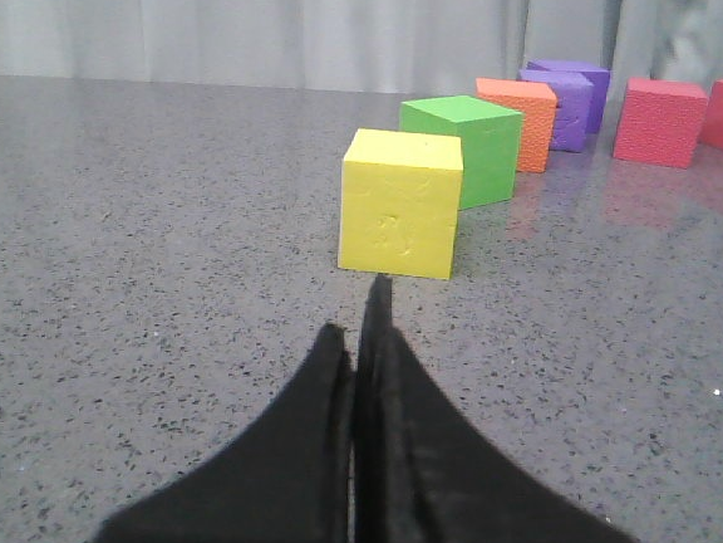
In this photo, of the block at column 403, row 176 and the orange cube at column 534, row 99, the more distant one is the orange cube.
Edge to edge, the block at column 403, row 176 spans 0.059 meters.
